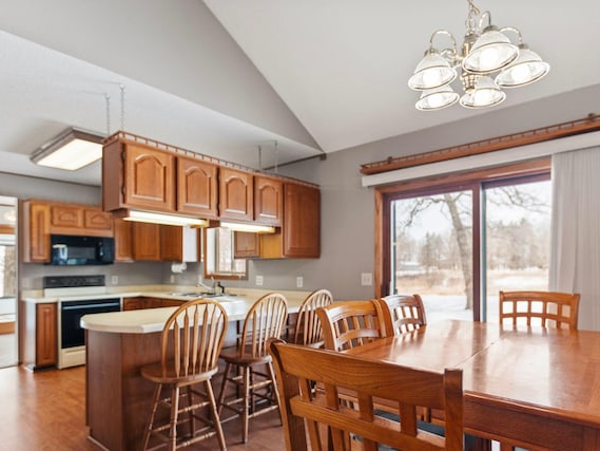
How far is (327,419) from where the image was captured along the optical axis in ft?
2.81

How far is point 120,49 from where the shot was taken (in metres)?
2.40

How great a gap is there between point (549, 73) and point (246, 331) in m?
2.71

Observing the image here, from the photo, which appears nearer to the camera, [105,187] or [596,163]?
[596,163]

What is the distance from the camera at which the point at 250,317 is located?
2580 mm

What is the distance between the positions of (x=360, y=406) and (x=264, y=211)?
115 inches

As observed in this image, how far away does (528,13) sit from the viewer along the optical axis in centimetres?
223

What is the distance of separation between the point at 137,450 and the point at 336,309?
1.69 metres

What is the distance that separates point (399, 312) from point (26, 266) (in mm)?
4812

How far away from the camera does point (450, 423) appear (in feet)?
2.14

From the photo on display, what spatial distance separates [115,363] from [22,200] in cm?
367

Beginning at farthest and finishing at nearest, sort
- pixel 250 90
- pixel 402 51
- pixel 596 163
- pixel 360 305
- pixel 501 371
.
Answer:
pixel 250 90 > pixel 402 51 > pixel 596 163 > pixel 360 305 > pixel 501 371

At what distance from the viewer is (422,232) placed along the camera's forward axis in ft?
11.0

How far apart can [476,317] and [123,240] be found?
4.80 meters

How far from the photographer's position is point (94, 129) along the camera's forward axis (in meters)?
3.35

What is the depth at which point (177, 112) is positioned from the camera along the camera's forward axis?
2987 millimetres

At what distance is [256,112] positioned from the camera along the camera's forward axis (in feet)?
10.7

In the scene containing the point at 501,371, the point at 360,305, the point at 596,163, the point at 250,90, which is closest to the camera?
the point at 501,371

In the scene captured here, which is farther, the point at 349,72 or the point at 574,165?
the point at 349,72

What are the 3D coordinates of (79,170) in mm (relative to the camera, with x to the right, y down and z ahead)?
(-2705, -674, 4660)

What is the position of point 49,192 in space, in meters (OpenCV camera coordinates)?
(-3.41, -0.44, 5.17)

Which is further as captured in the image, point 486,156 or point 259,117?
point 259,117

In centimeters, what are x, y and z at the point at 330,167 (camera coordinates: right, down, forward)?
(33, -63, 399)
